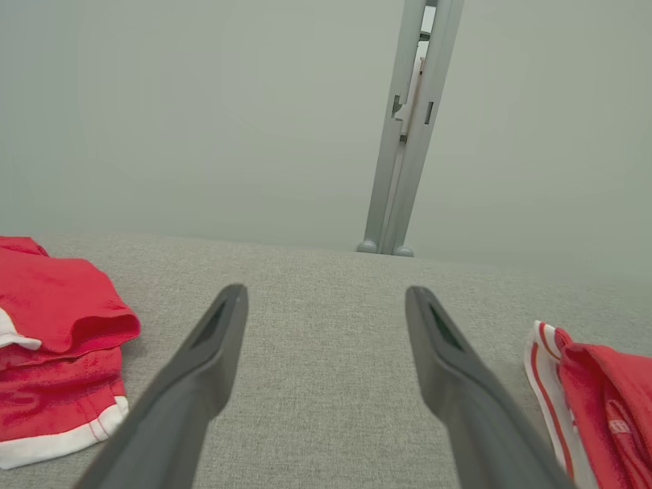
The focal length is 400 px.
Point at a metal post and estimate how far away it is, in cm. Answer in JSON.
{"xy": [410, 162], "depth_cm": 69.5}
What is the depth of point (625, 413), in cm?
19.8
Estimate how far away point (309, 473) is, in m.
0.208
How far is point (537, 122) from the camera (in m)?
0.659
